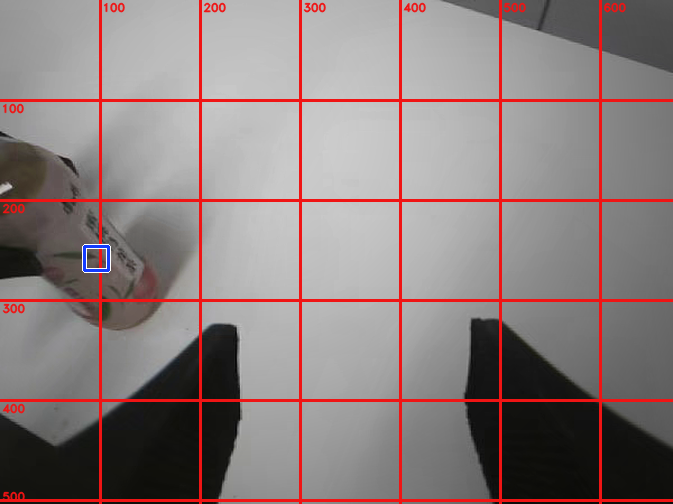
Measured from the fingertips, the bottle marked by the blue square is 28.8 cm away.
